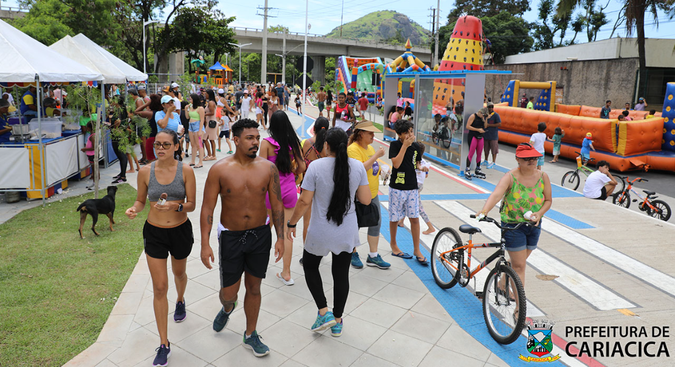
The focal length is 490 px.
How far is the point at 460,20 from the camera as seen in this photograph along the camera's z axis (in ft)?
57.7

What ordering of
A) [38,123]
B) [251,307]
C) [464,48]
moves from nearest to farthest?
[251,307] → [38,123] → [464,48]

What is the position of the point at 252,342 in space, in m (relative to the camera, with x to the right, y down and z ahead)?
(-0.70, 1.31, 4.01)

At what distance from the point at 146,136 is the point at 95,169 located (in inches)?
83.5

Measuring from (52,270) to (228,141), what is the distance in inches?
356

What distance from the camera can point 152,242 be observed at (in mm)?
3912

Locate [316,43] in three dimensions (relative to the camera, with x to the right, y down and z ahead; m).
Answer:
(-2.72, -18.20, 63.34)

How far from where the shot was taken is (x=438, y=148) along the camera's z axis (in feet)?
46.7

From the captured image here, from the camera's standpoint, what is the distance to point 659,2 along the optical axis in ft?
85.5

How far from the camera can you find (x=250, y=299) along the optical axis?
3.97 metres

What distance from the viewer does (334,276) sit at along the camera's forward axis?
166 inches

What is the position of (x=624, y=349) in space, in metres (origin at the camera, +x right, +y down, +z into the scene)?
(2.58, 1.50, 4.39)

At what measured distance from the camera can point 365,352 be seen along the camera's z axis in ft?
13.7

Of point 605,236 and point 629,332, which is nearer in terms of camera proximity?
point 629,332

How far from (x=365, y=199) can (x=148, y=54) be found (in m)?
43.1

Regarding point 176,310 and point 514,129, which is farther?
point 514,129

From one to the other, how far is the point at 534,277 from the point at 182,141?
990 cm

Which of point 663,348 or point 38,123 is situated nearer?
point 663,348

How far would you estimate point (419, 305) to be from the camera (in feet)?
16.8

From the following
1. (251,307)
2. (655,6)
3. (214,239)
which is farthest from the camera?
(655,6)

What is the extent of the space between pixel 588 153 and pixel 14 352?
45.0ft

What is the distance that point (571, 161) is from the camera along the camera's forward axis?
56.5ft

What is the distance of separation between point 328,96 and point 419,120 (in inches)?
462
